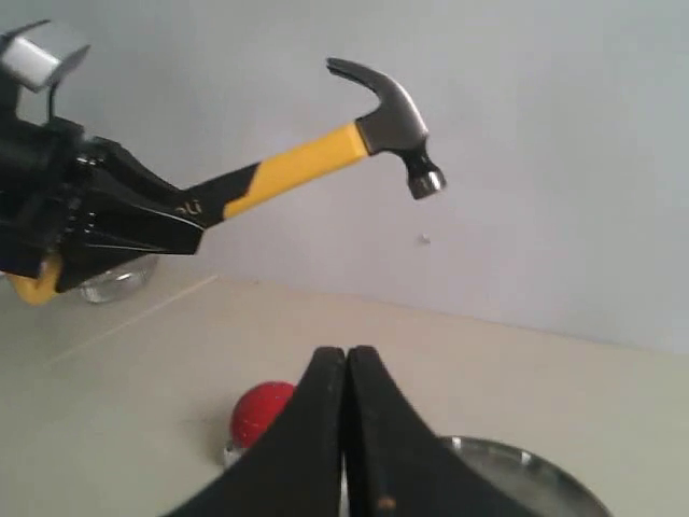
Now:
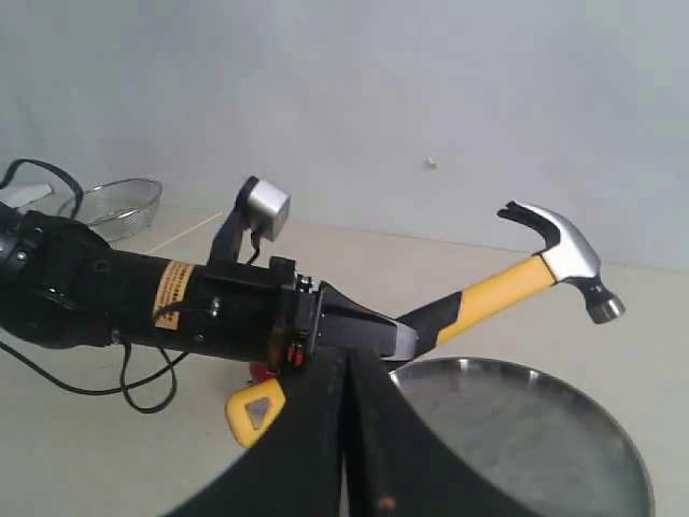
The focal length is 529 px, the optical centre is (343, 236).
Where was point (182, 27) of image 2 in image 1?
[190, 102]
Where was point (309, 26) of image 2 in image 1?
[311, 107]
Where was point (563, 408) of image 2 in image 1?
[553, 493]
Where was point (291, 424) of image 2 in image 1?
on the gripper
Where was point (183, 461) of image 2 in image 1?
out of view
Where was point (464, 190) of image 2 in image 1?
[456, 263]
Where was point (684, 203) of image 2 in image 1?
[664, 285]
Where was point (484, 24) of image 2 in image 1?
[475, 114]
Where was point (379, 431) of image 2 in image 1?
on the gripper
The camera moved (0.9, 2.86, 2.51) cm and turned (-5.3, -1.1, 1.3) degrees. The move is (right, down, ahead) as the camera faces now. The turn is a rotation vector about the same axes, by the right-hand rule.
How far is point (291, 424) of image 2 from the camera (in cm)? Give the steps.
In image 1: it moves with the camera, so can't triangulate
Depth ≈ 8.3 cm
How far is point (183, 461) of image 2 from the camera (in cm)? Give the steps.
In image 1: out of view, so can't triangulate
Depth ≈ 49.2 cm
